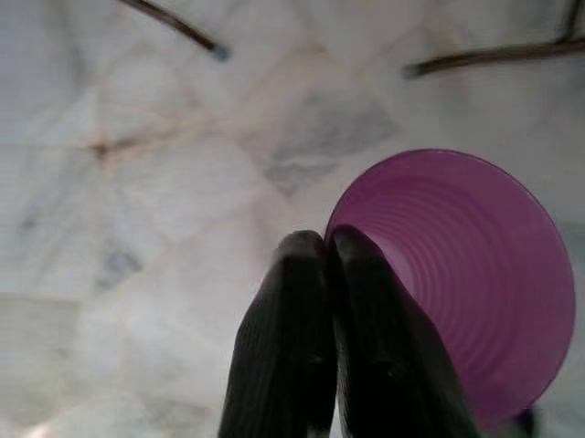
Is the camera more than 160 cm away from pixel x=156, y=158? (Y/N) N
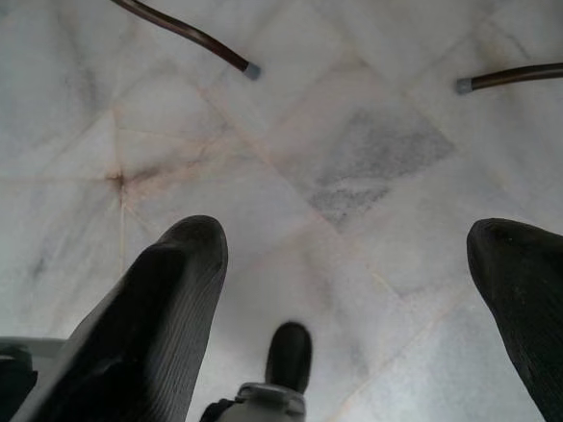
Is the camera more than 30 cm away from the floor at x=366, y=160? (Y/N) Y
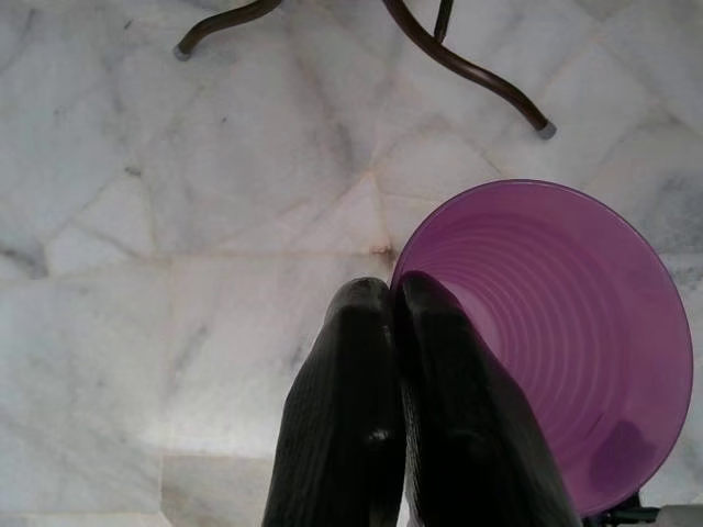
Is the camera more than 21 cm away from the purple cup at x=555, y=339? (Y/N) N
